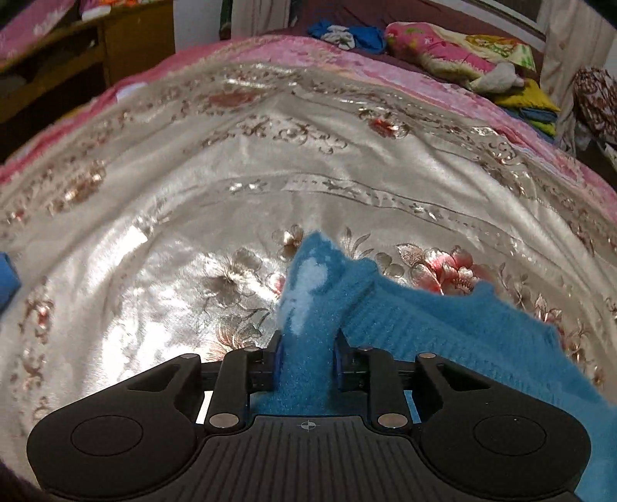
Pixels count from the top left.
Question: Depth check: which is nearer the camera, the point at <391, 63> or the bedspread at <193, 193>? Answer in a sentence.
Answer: The bedspread at <193, 193> is closer to the camera.

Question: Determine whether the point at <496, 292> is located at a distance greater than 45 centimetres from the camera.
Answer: Nope

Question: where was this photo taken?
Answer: it looks like a bedroom, with the camera over a bed.

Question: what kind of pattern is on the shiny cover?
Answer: flowers and leafy swirls

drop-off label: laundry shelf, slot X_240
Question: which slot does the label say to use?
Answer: slot X_240

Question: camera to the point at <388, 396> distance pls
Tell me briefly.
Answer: Around 6.7 centimetres.

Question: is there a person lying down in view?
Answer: no, there's nobody in view.

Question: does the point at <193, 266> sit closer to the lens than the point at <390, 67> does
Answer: Yep

